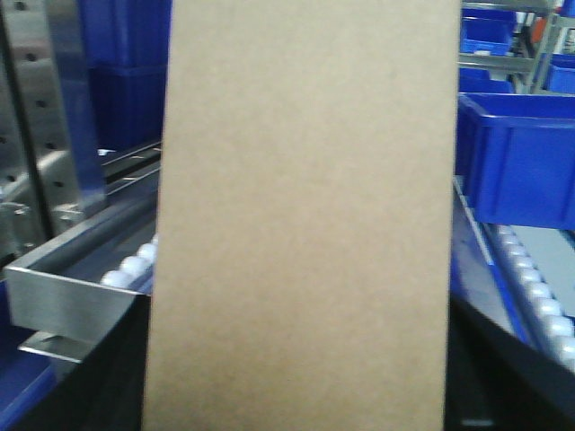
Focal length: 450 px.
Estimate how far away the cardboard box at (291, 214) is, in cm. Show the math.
True size ≈ 5.5 cm
Opposite edges: (158, 209), (450, 221)
Apparent size = √((450 - 158)² + (221 - 209)²) = 292 px
Depth = focal length × true size / apparent size = 450 × 5.5 / 292 = 8.5 cm
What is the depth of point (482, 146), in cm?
67.0
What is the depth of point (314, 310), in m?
0.085
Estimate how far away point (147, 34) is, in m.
0.812
